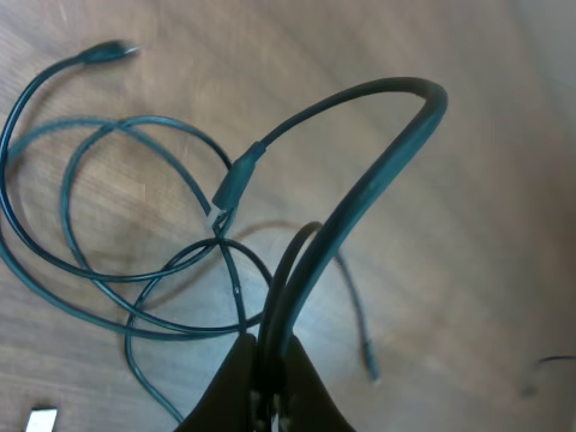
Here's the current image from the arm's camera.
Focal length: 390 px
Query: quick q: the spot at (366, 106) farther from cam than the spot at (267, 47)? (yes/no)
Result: yes
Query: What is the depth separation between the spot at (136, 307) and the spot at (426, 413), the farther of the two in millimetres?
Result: roughly 202 millimetres
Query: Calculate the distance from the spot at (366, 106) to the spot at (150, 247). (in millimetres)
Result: roughly 200 millimetres
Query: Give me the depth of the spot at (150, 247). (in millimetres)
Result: roughly 217 millimetres
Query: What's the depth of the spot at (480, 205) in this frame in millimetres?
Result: roughly 440 millimetres
